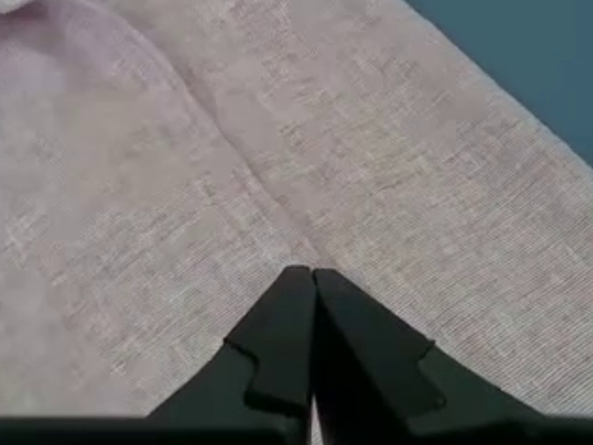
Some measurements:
point x=194, y=308 camera distance:
22.4 cm.
distance between point x=152, y=25 and point x=537, y=359:
20.8 cm.
point x=152, y=25 camera depth:
26.8 cm.
range to point x=117, y=130:
24.7 cm.
